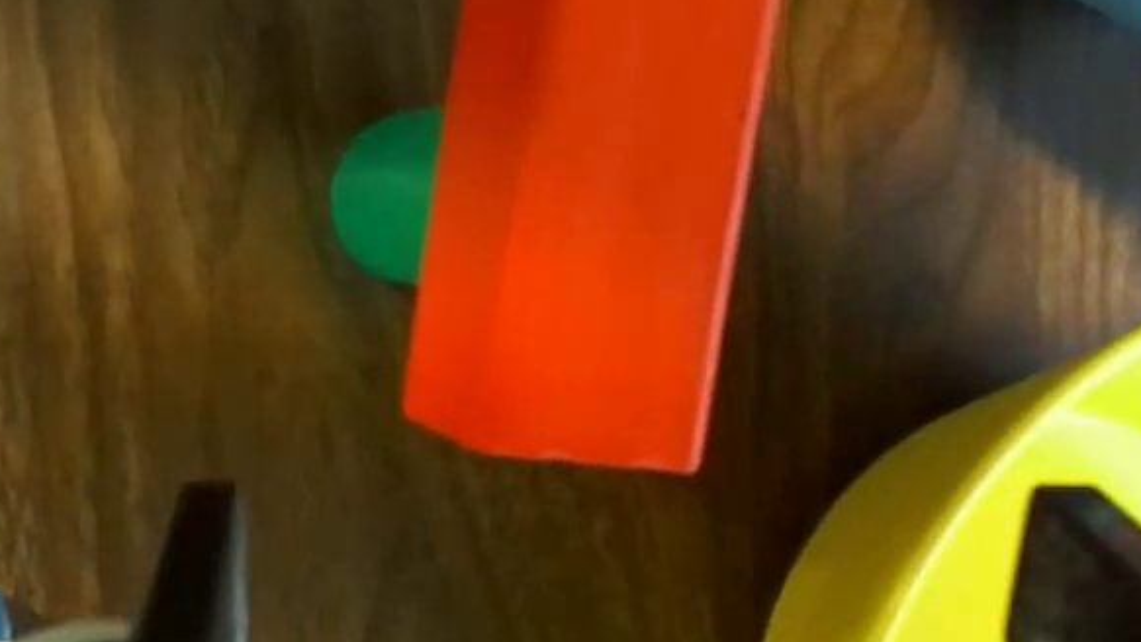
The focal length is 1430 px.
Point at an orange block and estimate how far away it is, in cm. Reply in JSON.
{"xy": [611, 53], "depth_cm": 16.0}
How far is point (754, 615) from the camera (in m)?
0.28
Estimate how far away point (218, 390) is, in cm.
24.4
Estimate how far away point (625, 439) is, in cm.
16.8
